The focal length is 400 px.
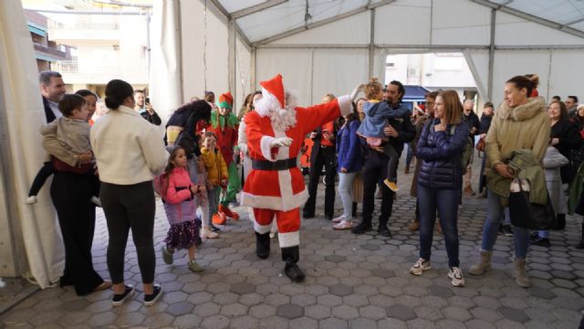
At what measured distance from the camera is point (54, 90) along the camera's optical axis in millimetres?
3332

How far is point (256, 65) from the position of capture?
1124cm

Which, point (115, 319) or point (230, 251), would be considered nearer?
point (115, 319)

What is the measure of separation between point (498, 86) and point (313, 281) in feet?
33.2

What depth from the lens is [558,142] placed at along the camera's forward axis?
4.48 metres

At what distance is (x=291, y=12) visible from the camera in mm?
9266

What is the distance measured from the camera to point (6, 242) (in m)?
3.10

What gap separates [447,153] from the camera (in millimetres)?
3191

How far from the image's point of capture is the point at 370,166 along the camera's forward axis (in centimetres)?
451

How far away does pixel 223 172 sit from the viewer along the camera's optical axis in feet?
14.9

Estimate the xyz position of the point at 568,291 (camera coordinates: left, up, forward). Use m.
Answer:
(-2.25, -1.04, 3.22)

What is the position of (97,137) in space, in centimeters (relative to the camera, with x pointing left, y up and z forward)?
(131, 18, 266)

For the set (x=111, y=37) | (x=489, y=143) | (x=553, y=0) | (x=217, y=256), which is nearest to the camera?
(x=489, y=143)

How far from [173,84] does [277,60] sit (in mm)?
6242

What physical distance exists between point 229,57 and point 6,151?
5419 mm

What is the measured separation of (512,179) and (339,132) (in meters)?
2.24

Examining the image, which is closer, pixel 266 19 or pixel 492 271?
pixel 492 271

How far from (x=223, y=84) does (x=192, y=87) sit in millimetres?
1719

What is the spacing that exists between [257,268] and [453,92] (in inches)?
90.9

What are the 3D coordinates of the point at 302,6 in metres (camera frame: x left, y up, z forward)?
(-0.24, 3.61, 9.09)

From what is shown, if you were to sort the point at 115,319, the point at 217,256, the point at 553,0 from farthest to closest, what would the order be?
the point at 553,0 → the point at 217,256 → the point at 115,319

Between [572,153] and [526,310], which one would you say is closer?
[526,310]

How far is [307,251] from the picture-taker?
4.16 meters
